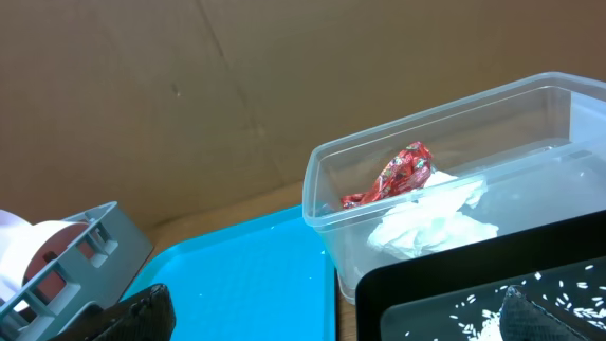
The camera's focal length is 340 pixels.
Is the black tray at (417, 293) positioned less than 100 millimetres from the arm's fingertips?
no
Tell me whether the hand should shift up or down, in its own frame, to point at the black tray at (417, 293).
down
